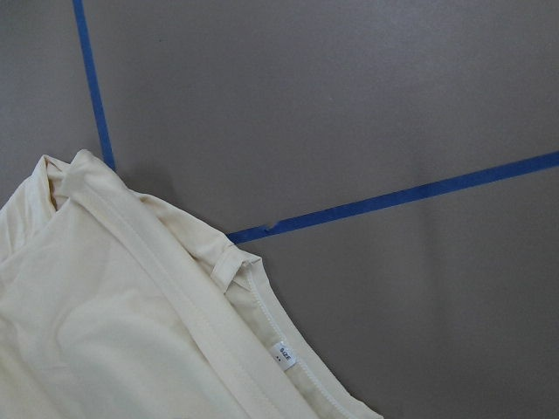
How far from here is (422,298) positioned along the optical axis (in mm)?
295

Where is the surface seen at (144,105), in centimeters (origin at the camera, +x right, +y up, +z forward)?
(-12.0, 9.1, 35.7)

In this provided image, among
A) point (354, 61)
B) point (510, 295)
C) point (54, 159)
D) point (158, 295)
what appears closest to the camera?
point (510, 295)

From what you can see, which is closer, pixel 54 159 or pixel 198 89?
pixel 198 89

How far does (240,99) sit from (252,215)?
0.096 meters

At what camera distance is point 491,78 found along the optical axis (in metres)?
0.292

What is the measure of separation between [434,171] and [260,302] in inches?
6.50

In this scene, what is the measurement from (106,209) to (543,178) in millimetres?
336

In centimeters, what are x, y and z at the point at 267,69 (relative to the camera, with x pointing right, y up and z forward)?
(-1.1, 11.3, 32.9)

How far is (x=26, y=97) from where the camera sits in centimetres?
38.8

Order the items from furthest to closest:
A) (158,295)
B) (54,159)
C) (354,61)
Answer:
(54,159) → (158,295) → (354,61)

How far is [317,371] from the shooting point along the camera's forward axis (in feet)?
1.011

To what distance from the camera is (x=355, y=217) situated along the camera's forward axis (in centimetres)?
30.6

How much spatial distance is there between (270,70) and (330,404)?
0.266m

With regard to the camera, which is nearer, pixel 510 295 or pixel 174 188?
pixel 510 295

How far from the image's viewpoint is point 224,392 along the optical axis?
31.2 centimetres

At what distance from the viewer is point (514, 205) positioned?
28.5 cm

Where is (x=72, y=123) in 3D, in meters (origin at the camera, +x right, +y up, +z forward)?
(-0.192, 0.078, 0.373)

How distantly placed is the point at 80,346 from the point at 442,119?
341 millimetres

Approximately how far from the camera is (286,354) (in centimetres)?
31.3

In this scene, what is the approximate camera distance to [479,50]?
29.4 centimetres

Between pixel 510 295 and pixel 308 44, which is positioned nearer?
pixel 510 295

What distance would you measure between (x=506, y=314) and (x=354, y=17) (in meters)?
0.248
